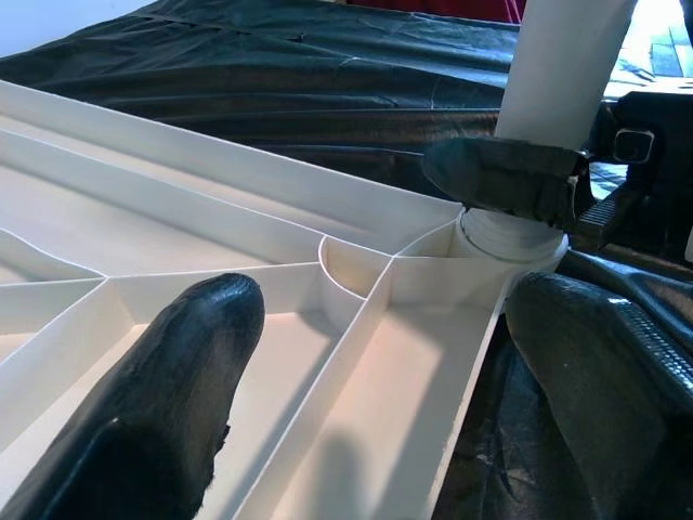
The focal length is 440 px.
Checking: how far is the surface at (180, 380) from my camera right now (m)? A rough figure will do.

0.06

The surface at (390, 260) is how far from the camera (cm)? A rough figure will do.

19

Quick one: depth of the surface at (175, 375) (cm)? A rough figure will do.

6

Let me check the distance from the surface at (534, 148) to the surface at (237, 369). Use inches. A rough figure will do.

5

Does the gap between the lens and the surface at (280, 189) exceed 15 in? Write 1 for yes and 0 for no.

0

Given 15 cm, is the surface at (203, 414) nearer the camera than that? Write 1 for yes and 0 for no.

1

